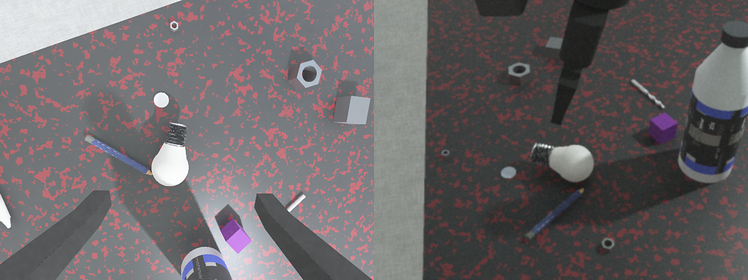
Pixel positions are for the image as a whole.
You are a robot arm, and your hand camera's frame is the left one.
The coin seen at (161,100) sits 23.6 cm from the camera.
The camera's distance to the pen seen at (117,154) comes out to 23.1 cm.
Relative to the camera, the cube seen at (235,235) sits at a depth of 24.2 cm.
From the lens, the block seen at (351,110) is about 24.7 cm away.
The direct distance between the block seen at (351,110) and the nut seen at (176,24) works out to 25.9 cm.
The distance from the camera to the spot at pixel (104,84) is 22.8 cm.
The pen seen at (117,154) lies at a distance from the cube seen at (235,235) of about 18.7 cm.
